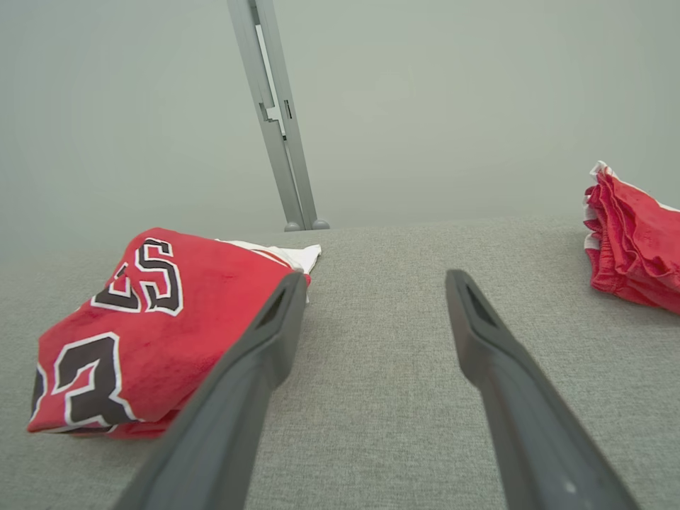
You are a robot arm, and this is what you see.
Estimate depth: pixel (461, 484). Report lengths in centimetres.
17.4cm

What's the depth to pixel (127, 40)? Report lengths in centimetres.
68.4cm

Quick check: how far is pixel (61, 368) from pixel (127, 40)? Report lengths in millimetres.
730mm

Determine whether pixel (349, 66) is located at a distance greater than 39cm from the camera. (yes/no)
yes

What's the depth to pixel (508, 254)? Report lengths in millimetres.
345mm

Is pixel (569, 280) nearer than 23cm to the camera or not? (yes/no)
no

